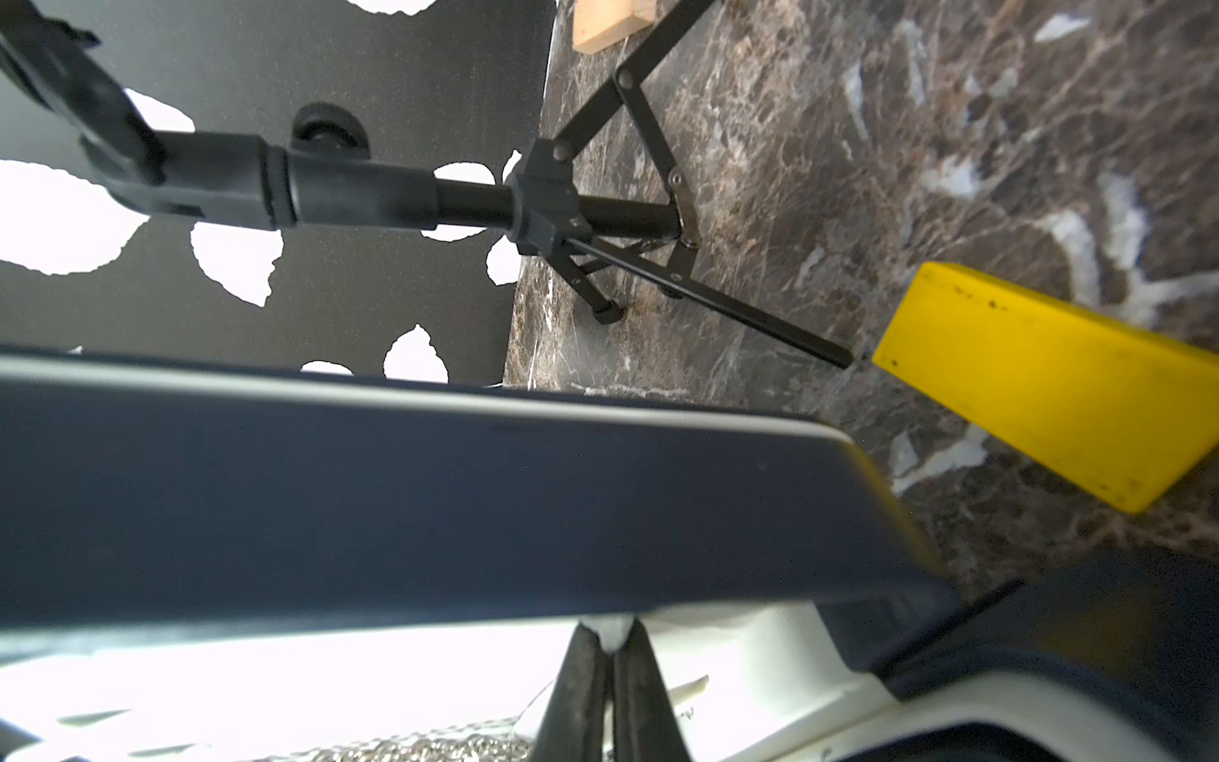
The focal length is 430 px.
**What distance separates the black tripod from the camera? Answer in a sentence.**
The depth of the black tripod is 120 mm.

